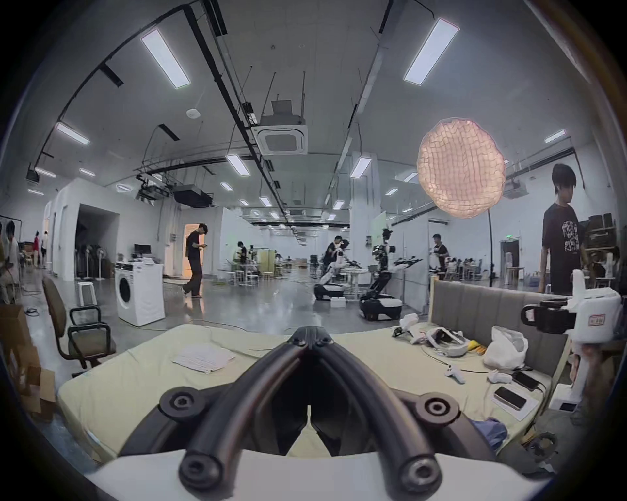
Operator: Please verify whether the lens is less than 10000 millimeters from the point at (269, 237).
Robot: yes
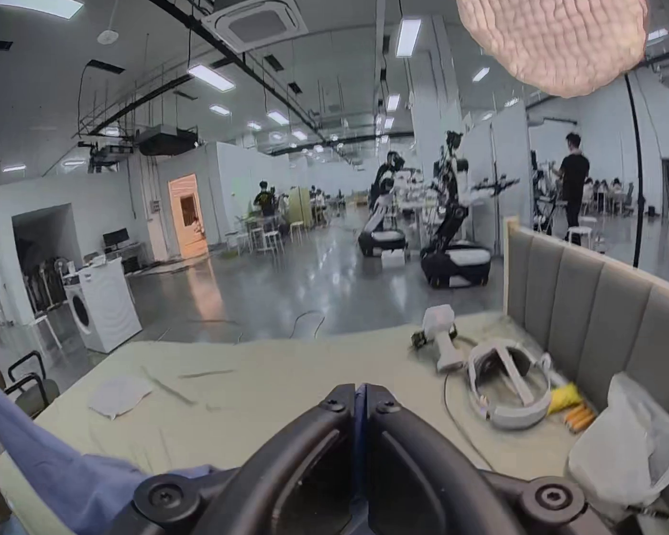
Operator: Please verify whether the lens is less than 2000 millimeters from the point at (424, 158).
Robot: no
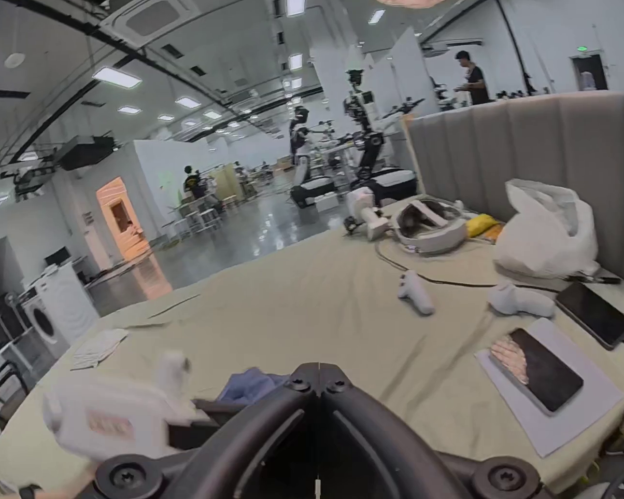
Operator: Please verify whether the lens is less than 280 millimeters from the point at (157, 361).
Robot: no
